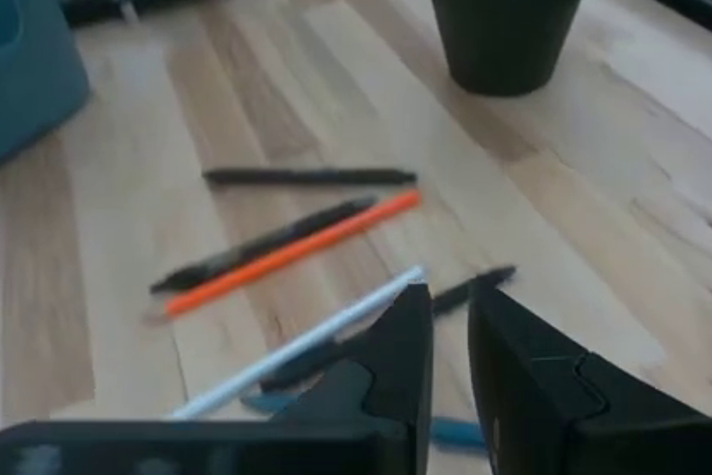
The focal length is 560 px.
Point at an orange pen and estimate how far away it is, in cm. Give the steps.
Pixel: (281, 257)
Edge pixels: (166, 311), (419, 194)
Span in pixels = √((419 - 166)² + (311 - 194)²) = 279 px
Physical span ≈ 16.3 cm
Distance = focal length × physical span / span in pixels = 560 × 16.3 / 279 = 32.7 cm
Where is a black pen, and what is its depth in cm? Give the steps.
Pixel: (193, 274)
Edge pixels: (157, 292), (366, 196)
Span in pixels = √((366 - 157)² + (292 - 196)²) = 230 px
Physical span ≈ 13.6 cm
Distance = focal length × physical span / span in pixels = 560 × 13.6 / 230 = 33.1 cm
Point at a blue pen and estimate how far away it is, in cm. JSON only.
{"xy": [456, 434], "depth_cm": 25.1}
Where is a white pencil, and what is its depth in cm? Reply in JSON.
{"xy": [224, 393], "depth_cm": 27.5}
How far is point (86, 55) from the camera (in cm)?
50.8
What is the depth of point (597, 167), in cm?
36.0
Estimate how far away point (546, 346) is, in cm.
7.6
